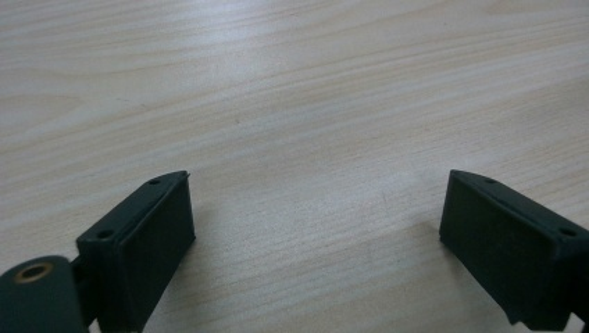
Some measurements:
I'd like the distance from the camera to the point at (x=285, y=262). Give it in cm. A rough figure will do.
Close to 10 centimetres.

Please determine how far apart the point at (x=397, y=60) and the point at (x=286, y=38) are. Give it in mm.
Somewhere around 54 millimetres.

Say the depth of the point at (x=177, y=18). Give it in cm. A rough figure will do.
That's 15 centimetres.

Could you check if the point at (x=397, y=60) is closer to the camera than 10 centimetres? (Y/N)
N

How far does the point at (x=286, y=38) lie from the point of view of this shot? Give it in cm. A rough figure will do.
The depth is 15 centimetres.

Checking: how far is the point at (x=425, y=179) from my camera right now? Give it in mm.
That's 112 millimetres.

